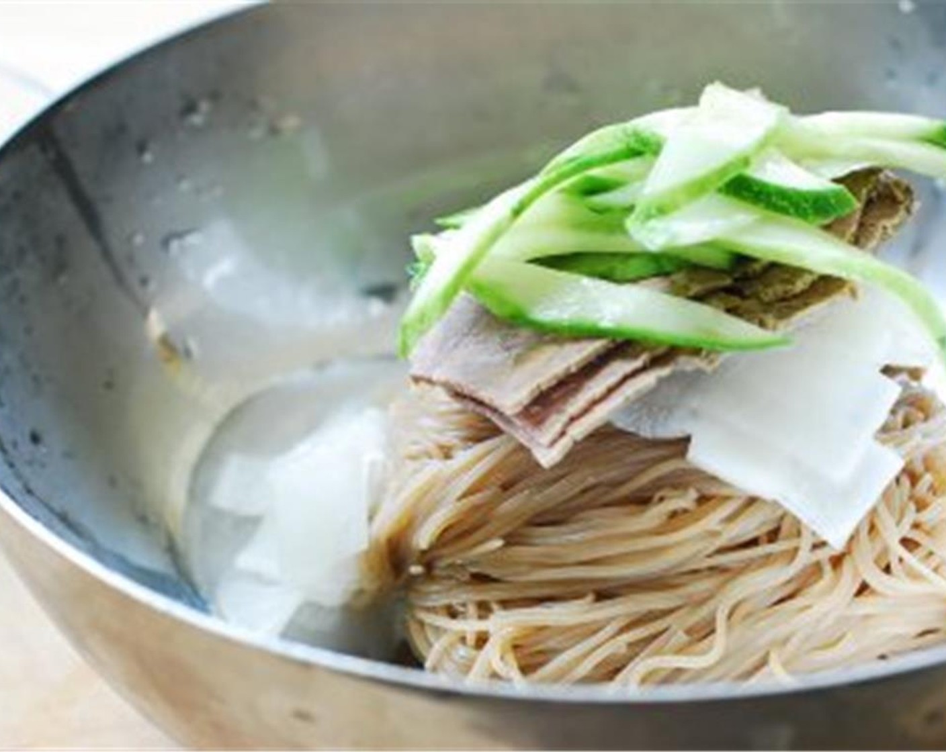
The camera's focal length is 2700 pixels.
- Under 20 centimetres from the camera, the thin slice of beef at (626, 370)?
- No.
